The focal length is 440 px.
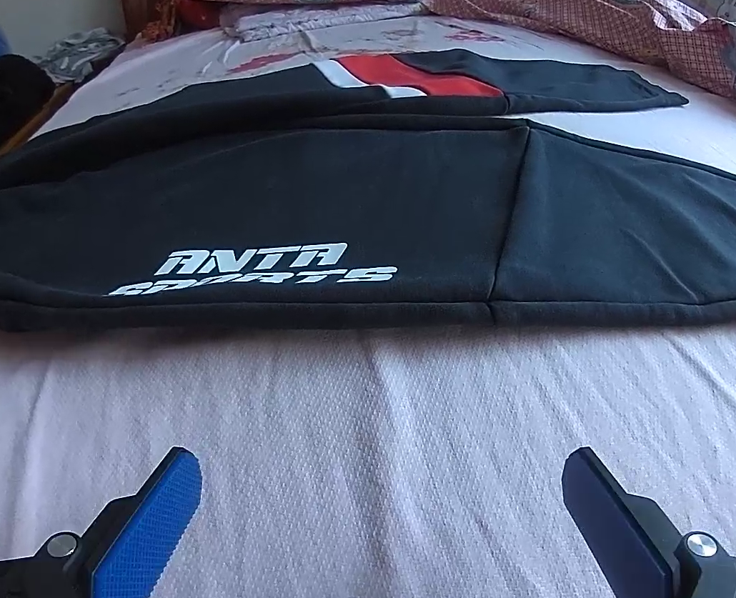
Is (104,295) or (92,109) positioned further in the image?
(92,109)

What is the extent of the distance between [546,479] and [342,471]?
72 millimetres

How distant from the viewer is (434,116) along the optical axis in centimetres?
32.8

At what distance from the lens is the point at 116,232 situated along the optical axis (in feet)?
0.83

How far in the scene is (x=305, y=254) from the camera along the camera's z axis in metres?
0.22

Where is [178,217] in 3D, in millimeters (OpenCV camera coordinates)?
(-118, -52, 257)

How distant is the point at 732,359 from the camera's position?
0.538 feet

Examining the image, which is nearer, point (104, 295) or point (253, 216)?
point (104, 295)

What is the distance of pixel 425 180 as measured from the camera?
26.7 centimetres

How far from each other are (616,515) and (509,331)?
0.12m

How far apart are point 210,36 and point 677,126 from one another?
1.04 metres

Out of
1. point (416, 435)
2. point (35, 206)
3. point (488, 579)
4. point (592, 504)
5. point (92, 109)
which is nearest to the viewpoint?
point (592, 504)

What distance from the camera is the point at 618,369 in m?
0.17

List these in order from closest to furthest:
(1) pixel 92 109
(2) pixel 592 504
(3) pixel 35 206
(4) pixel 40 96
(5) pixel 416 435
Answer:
(2) pixel 592 504 → (5) pixel 416 435 → (3) pixel 35 206 → (1) pixel 92 109 → (4) pixel 40 96

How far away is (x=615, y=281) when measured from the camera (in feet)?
0.63

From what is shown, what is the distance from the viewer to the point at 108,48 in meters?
1.26

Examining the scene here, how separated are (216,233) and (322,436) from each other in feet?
0.47

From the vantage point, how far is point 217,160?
0.31 metres

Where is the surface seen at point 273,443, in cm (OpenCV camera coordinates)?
(-3.5, 5.2, 15.4)

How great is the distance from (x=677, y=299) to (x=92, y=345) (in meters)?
0.29

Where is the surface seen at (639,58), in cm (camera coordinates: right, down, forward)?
(45.6, -42.6, 57.5)

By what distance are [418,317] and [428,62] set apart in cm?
38.0

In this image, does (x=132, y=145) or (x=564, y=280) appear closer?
(x=564, y=280)
